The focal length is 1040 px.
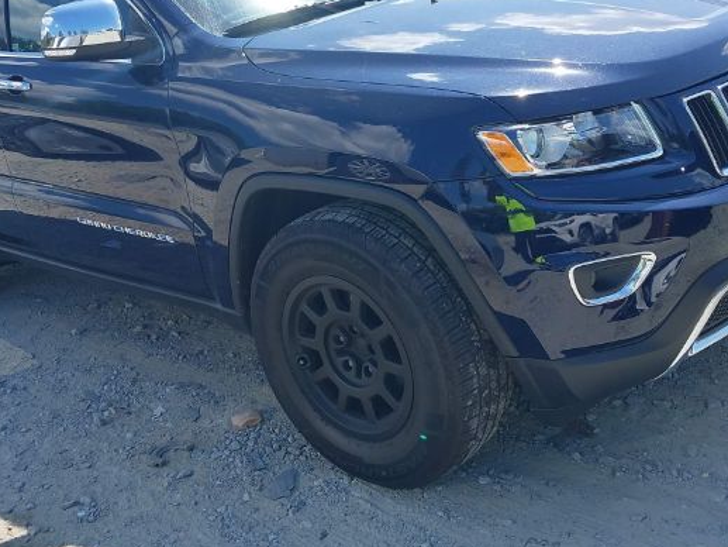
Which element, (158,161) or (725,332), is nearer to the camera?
(725,332)

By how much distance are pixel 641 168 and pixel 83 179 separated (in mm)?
2225

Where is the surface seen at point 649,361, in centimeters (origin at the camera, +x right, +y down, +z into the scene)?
(77, 24, 285)

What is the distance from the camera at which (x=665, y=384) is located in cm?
372

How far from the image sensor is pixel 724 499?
308 centimetres

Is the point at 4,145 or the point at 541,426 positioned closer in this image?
the point at 541,426

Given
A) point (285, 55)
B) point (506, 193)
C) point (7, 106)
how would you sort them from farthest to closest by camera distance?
point (7, 106)
point (285, 55)
point (506, 193)

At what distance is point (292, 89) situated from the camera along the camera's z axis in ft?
10.3

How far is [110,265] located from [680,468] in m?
2.27

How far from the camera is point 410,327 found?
2.94 meters

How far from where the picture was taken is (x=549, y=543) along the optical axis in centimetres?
304

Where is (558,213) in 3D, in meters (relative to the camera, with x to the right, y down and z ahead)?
(0.50, -0.16, 2.69)

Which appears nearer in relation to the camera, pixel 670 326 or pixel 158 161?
pixel 670 326

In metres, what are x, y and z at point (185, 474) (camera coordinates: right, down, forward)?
(-0.63, 0.71, 3.70)

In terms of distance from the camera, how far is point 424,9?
3510mm

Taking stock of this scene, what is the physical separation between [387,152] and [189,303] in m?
1.27

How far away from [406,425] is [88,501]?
1.25 metres

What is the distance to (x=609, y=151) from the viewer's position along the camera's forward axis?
2.77m

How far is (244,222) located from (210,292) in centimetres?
41

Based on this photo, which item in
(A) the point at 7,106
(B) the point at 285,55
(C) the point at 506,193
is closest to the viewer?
(C) the point at 506,193

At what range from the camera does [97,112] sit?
379 centimetres

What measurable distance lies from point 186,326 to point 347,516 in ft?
5.95

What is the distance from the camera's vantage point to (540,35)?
3063 mm
